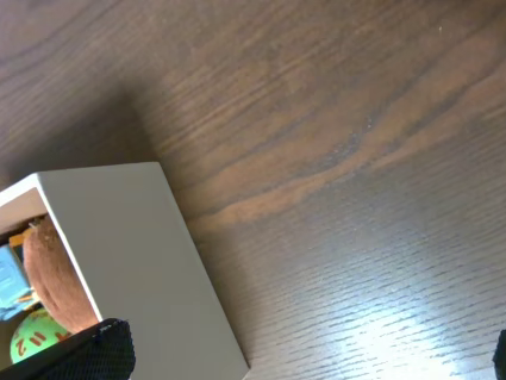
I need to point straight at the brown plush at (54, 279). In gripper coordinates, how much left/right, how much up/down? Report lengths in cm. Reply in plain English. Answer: The sideways and vertical offset from the gripper's axis to the brown plush at (54, 279) is 15.9 cm left and 6.4 cm down.
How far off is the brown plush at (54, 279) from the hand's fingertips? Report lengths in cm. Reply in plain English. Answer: The brown plush at (54, 279) sits 21.2 cm from the gripper's fingertips.
